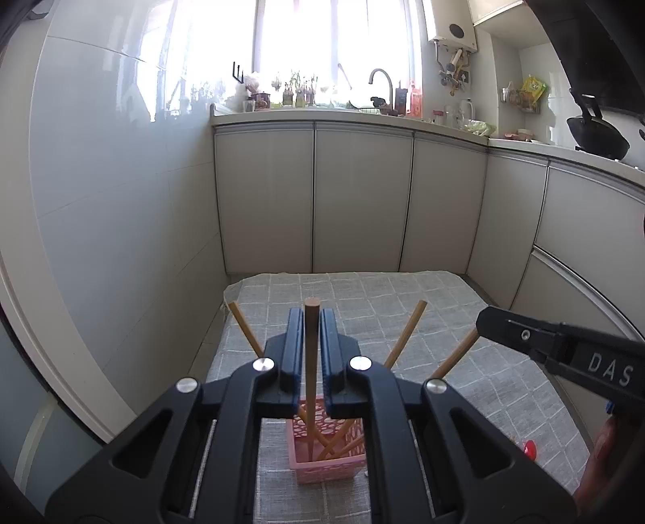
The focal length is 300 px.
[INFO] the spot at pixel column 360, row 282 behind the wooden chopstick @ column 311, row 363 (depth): 0.48 m
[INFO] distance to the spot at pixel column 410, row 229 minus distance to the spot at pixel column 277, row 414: 0.94 m
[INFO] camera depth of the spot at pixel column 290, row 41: 1.14 m
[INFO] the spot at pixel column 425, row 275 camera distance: 0.60 m
